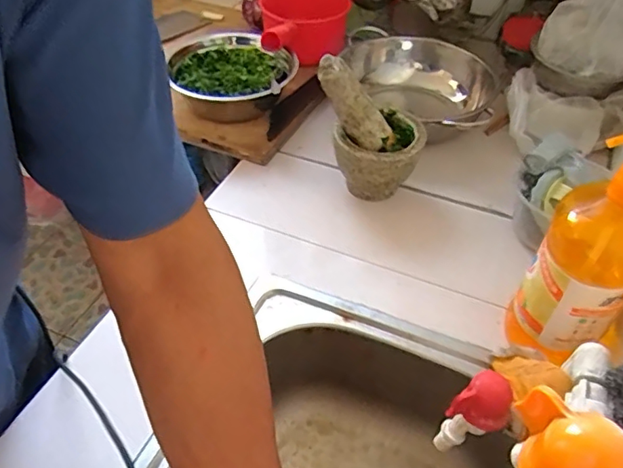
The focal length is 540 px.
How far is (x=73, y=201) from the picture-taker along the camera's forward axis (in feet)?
0.940

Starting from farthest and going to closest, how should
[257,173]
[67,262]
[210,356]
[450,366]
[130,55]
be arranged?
[67,262] > [257,173] > [450,366] > [210,356] > [130,55]

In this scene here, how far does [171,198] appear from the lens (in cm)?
29.4

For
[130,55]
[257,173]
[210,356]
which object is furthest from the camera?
[257,173]

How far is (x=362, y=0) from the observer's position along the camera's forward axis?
3.125 feet

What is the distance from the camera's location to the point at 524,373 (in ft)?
1.573

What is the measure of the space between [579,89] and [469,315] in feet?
1.345

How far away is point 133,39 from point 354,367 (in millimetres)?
476

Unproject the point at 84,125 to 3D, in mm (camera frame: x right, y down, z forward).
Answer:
(-113, -54, 267)

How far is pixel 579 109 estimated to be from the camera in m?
0.813

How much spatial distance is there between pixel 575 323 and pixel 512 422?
12.0 centimetres

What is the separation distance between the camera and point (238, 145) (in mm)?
810

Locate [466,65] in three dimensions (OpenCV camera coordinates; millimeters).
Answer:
(258, -280, 896)

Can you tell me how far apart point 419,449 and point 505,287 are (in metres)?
0.221

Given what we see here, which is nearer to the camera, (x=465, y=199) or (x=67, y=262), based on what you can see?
(x=465, y=199)

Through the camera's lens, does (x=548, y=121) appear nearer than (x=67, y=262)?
Yes

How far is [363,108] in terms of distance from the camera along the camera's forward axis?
0.673m

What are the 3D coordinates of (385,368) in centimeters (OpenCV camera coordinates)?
(8.5, 15.4, 61.5)

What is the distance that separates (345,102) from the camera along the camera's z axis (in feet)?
2.198

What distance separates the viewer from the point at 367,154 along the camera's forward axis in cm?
67.6

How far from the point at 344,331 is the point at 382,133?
265 millimetres

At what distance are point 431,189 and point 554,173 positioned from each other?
194 millimetres

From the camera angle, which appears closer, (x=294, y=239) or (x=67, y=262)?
(x=294, y=239)
